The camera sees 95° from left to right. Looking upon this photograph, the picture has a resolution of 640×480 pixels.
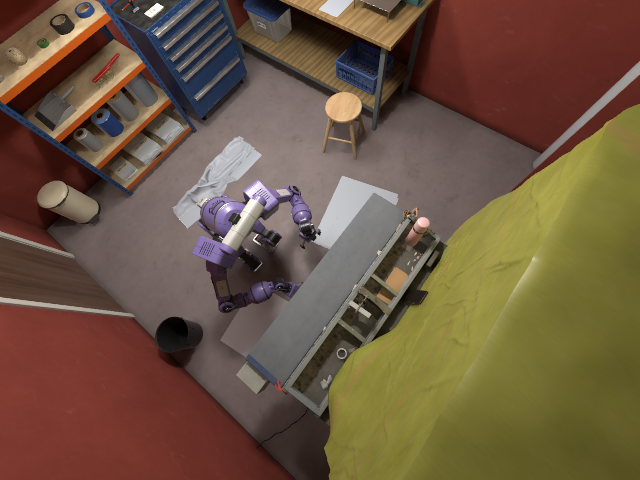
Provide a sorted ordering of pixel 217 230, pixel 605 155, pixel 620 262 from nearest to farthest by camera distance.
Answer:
pixel 620 262
pixel 605 155
pixel 217 230

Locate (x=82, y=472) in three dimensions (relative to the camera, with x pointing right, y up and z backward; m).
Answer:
(-0.820, -0.803, -1.014)

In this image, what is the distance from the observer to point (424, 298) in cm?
136.3

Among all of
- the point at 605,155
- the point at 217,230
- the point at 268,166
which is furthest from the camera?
the point at 268,166

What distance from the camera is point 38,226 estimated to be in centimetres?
263.9

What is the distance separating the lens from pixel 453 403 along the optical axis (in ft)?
2.011

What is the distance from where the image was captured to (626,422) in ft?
1.815

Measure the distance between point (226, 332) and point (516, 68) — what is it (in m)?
2.927

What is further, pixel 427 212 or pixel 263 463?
pixel 427 212

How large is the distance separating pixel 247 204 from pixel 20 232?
214.9 cm

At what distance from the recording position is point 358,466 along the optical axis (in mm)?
825

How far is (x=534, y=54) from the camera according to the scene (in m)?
2.004

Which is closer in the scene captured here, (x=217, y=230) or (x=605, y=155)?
(x=605, y=155)

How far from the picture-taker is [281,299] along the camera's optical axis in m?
2.329

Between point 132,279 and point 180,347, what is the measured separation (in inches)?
30.13

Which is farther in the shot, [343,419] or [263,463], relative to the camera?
[263,463]

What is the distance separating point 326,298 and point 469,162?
1921 millimetres

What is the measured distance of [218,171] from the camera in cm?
276.7

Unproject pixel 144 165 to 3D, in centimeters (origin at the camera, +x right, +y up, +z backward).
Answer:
(-163.5, 69.4, -273.6)

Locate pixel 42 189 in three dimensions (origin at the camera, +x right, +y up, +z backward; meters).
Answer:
(-2.264, 0.412, -2.396)

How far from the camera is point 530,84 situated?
85.40 inches

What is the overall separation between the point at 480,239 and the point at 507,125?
6.148ft

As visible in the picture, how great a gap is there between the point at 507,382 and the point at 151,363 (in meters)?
2.089
